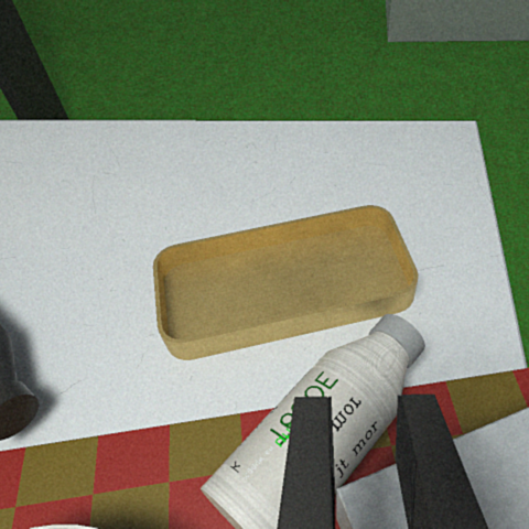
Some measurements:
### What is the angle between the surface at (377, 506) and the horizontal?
0°

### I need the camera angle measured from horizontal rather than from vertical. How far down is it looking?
52°

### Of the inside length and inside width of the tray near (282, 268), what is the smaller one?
73 millimetres

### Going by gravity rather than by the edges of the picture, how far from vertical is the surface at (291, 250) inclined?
90°

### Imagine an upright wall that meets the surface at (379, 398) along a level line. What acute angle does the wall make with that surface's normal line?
43°

